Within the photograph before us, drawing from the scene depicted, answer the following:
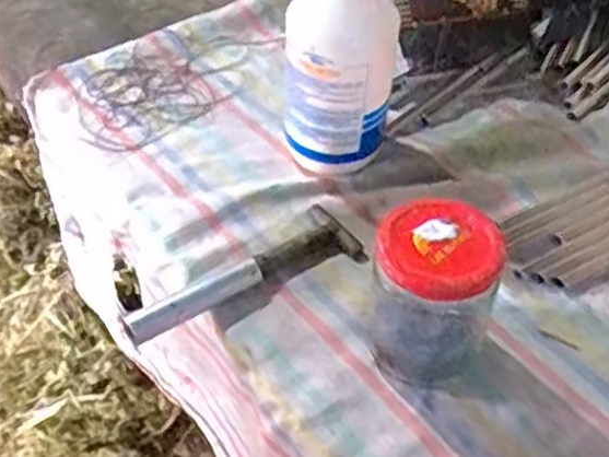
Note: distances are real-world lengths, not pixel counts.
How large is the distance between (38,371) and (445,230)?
0.716 m

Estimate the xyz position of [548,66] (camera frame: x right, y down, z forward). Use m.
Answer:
(0.198, -0.132, 0.676)

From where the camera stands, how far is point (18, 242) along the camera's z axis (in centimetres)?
104.8

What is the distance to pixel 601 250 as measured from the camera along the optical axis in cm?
53.8

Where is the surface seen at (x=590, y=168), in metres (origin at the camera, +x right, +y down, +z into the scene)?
(0.201, -0.042, 0.586)

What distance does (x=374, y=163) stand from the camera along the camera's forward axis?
59.2cm

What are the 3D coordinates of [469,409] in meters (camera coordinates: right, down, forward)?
(0.093, 0.102, 0.465)

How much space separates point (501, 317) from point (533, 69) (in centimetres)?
25.0

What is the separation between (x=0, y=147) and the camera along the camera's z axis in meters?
1.093

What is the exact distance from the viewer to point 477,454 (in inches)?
17.56

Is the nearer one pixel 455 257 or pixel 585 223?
pixel 455 257

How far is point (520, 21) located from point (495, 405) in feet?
1.042

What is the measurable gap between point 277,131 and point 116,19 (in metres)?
0.237

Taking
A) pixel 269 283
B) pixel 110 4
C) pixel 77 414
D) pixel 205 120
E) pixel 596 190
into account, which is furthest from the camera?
pixel 77 414

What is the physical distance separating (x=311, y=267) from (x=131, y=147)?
0.614 ft

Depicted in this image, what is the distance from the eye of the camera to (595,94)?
2.099 feet

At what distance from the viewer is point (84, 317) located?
99.8 cm

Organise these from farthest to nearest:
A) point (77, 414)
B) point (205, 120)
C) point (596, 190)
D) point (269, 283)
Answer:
point (77, 414), point (205, 120), point (596, 190), point (269, 283)

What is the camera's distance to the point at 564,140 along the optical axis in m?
0.609

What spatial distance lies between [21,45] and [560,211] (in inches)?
18.99

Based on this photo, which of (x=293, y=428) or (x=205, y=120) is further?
(x=205, y=120)

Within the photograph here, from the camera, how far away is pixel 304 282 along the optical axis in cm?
52.3

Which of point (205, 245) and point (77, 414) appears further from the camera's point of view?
point (77, 414)
